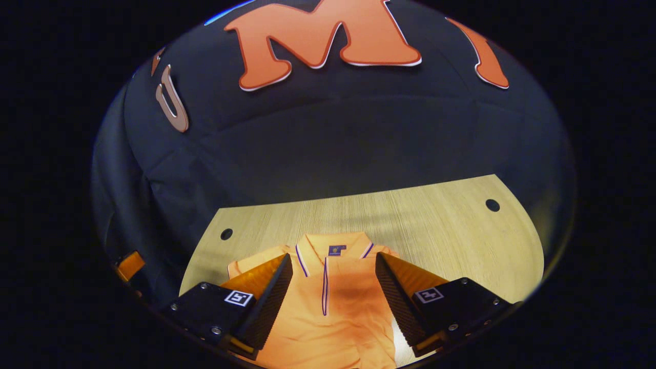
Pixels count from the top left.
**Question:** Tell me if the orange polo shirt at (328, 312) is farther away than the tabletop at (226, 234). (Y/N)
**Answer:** N

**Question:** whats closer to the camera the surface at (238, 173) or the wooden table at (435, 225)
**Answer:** The wooden table at (435, 225) is closer.

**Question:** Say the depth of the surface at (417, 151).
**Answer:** 13.9 inches from the camera.

